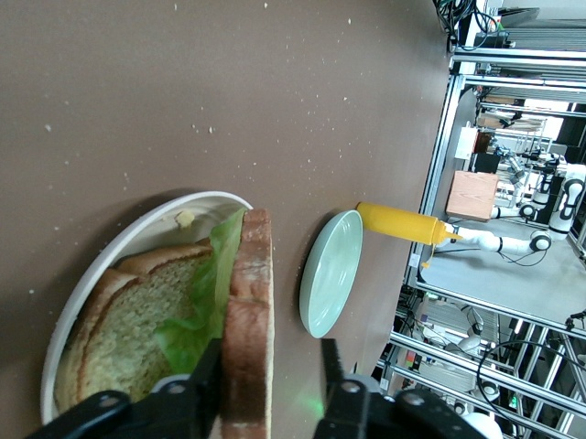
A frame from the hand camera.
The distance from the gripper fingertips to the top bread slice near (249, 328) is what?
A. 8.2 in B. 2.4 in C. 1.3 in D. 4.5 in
C. 1.3 in
